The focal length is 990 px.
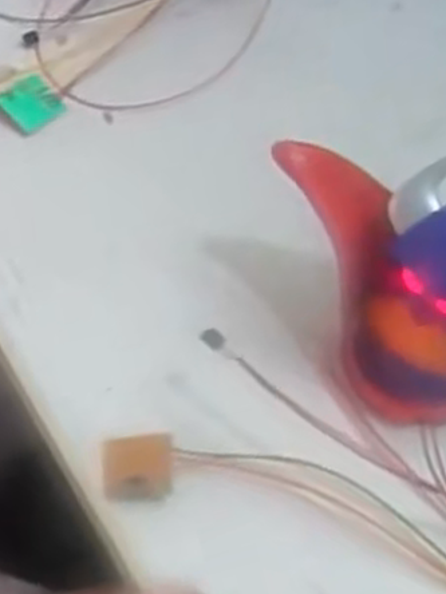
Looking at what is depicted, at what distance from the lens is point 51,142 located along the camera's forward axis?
0.439 m

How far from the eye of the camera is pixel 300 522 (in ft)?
1.153

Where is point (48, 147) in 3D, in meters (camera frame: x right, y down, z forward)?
(-0.077, -0.066, 0.437)

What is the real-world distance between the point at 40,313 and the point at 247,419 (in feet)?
0.306

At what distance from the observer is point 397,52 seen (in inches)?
18.65

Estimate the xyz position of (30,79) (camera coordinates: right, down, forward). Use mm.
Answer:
(-87, -99, 444)

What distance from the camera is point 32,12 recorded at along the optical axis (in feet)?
1.559

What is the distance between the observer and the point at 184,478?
354 mm

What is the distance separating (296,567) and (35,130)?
221 mm

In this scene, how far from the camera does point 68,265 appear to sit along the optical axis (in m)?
0.407

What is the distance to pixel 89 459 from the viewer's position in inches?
14.09

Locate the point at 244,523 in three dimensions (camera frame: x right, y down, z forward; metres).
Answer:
(0.007, 0.078, 0.350)

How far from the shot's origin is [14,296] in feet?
1.292

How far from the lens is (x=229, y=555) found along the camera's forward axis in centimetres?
34.5
